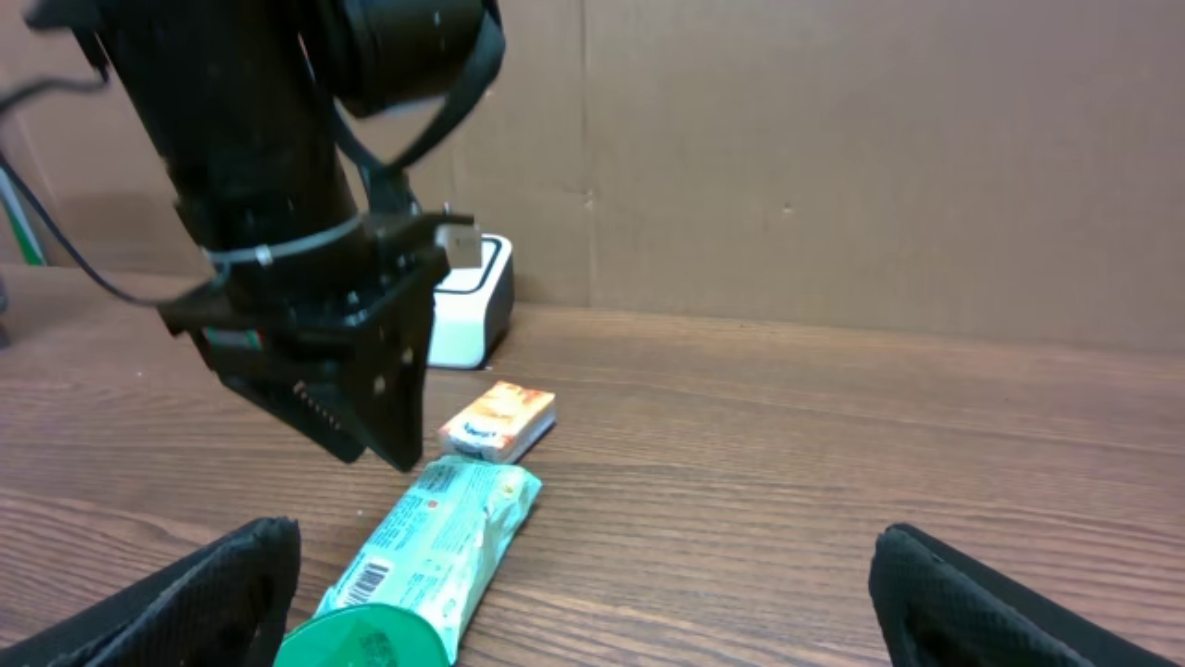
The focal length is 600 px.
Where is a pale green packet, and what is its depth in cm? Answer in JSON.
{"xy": [430, 556], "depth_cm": 30.9}
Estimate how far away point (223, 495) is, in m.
0.388
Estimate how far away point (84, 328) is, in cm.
64.0
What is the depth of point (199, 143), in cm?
19.0
